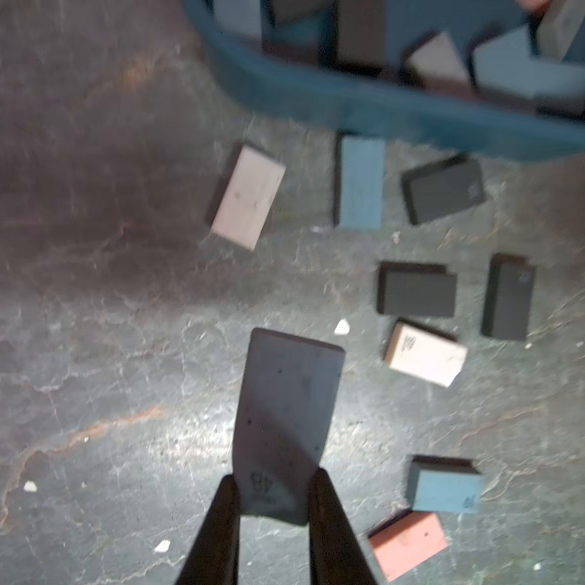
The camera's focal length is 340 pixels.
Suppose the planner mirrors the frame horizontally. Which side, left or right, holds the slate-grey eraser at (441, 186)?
left
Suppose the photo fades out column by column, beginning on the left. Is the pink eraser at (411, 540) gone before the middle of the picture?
no
